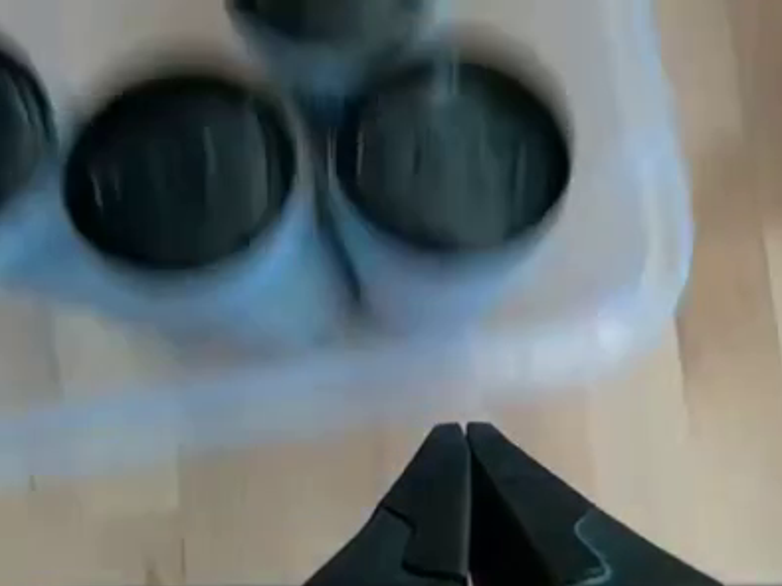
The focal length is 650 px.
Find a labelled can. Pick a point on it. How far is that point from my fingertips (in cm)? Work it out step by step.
Where the fingertips would meet: at (467, 465), depth ~ 10.9 cm
Labelled can: at (450, 179), depth ~ 14.9 cm
Ahead = object depth - fingertip depth = 14.9 - 10.9 = 4.0 cm
Right of the fingertips ~ 0.0 cm
Down from the fingertips ~ -5.9 cm
Distance = sqrt(ahead**2 + right**2 + down**2) = sqrt(4.0**2 + 0.0**2 + (-5.9)**2) = 7.1 cm
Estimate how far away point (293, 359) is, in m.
0.300
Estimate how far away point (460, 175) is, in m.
0.149
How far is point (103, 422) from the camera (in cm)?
29.7
